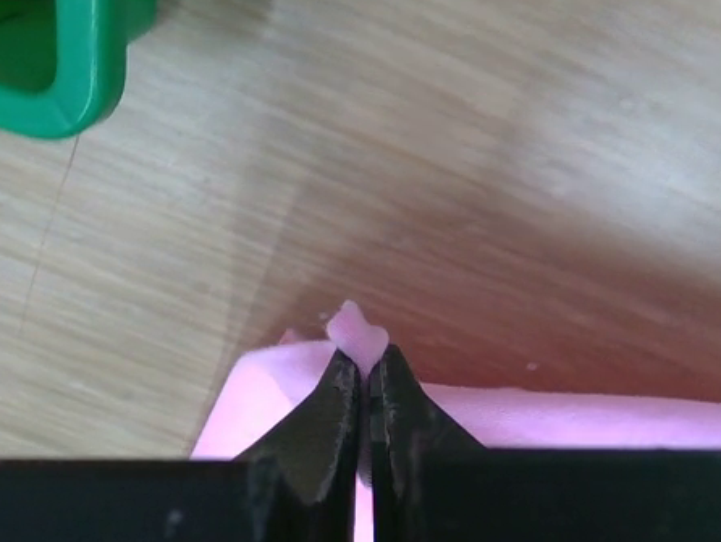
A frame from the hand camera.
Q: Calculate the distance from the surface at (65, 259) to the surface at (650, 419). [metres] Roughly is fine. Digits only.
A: 0.22
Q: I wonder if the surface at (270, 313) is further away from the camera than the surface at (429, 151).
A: Yes.
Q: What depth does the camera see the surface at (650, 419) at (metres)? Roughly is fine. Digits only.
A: 0.21
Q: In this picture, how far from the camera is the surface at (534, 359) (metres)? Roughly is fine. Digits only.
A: 0.24
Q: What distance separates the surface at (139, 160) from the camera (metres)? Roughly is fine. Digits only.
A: 0.22
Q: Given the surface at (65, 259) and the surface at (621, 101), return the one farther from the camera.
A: surface at (65, 259)
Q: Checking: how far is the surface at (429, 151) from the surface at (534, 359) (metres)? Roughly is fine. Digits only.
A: 0.09
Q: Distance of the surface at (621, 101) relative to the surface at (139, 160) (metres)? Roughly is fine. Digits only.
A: 0.16
